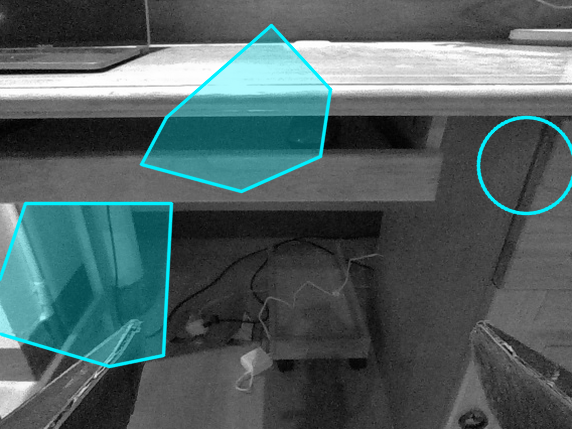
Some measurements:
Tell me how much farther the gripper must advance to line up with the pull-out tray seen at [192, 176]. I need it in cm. 28.1
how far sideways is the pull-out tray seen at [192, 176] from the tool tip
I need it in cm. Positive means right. -8.3
